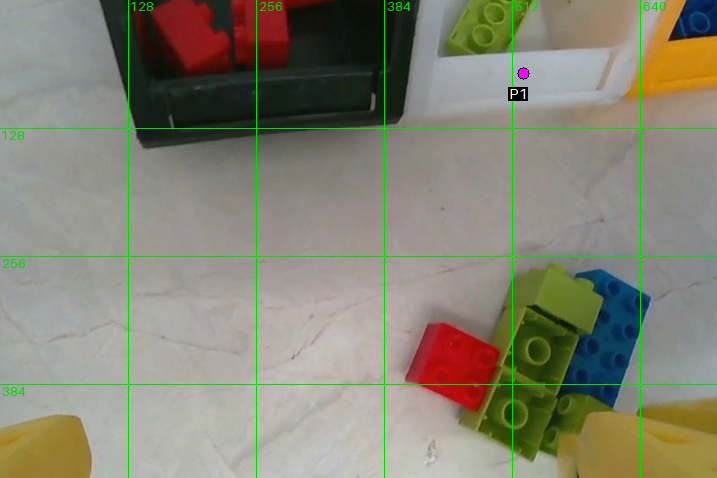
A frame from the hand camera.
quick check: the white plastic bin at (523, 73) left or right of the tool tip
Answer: right
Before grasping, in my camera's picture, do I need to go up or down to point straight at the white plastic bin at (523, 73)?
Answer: up
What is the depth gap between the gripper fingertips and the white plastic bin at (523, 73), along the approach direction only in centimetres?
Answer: 18.0 centimeters
